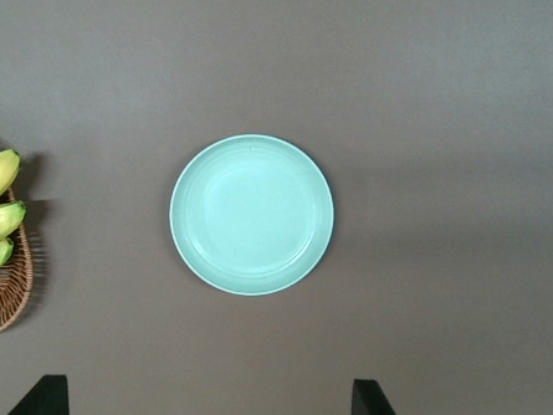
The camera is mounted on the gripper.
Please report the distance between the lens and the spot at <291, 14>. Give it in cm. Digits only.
57.3

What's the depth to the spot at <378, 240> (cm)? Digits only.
62.8

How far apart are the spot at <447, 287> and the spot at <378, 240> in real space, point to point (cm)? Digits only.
11.5

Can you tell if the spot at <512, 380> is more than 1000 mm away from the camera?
no

